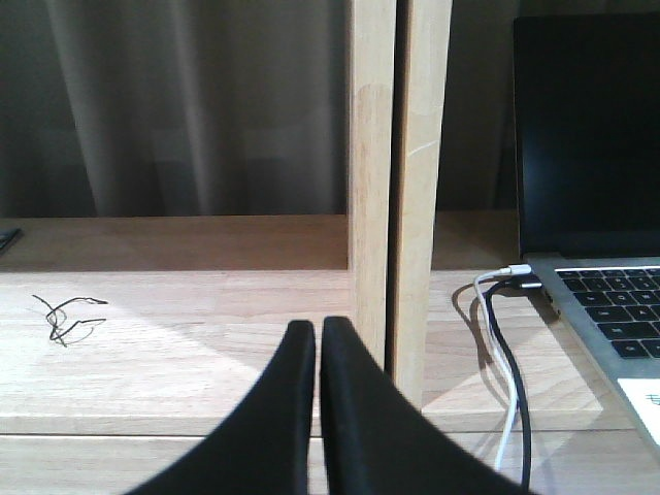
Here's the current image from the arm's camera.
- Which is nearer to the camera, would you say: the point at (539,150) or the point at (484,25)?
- the point at (539,150)
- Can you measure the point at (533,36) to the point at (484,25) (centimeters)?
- My estimate is 10.2 cm.
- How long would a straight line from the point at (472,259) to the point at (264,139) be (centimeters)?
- About 29.9 cm apart.
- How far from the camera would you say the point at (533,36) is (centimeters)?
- 46.4 cm or so.
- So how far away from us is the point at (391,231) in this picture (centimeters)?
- Depth: 27.4 cm.
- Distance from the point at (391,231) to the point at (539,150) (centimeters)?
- They're about 25.8 cm apart.
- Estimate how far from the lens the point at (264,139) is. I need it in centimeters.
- About 64.0 cm.
